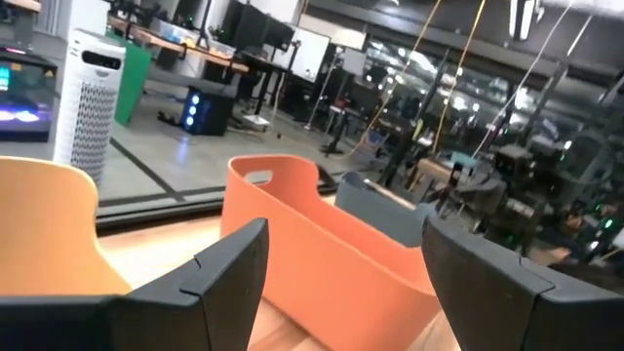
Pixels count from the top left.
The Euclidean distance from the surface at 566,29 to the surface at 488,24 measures 0.80 m.
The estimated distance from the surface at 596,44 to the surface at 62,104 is 4.75 m.
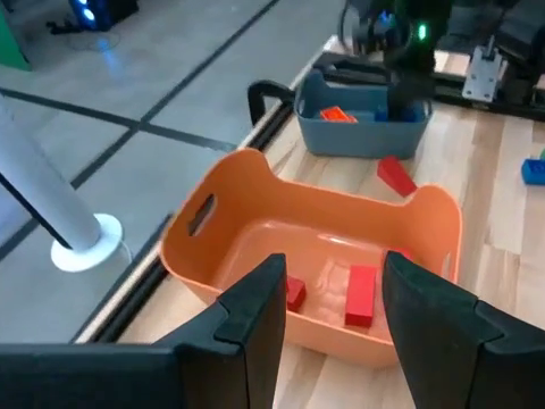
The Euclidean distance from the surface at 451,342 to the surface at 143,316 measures 0.44 m.
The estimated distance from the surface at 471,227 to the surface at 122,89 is 2.53 m.
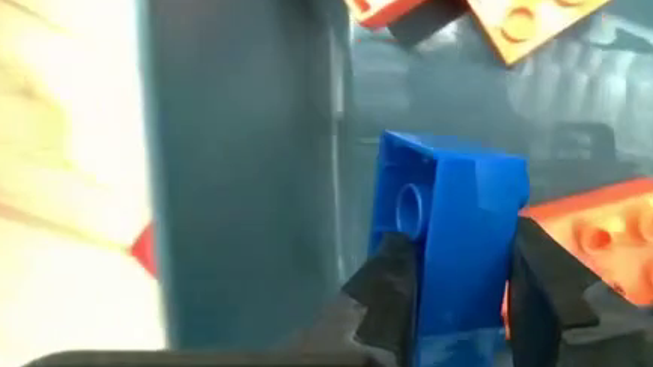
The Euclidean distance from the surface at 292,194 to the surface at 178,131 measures 0.05 m.
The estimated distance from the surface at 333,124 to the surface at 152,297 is 0.10 m.
